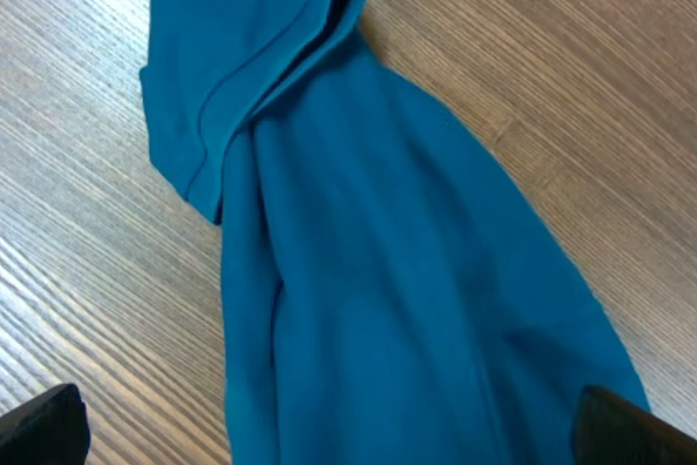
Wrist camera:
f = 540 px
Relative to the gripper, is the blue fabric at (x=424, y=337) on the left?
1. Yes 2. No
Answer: 2. No
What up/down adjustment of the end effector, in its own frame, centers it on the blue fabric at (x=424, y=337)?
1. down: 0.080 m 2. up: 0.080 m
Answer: 1. down: 0.080 m
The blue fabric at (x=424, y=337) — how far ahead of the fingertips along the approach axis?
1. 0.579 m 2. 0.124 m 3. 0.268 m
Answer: 2. 0.124 m
